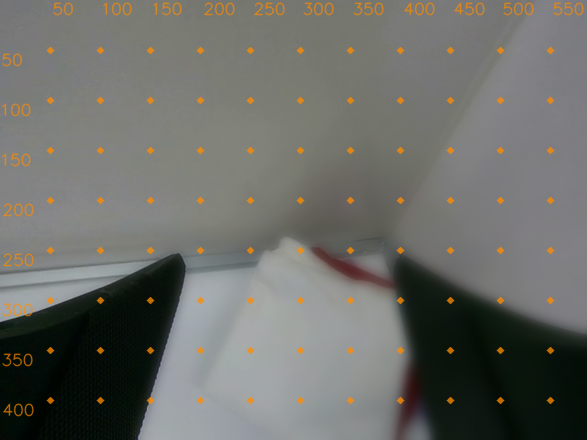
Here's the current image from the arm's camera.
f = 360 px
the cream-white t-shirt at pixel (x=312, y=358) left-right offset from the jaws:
right: 0.7 inches
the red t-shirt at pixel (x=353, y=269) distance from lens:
21.3 inches
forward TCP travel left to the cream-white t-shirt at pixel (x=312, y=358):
2.6 inches
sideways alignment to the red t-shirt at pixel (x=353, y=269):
right: 3.2 inches
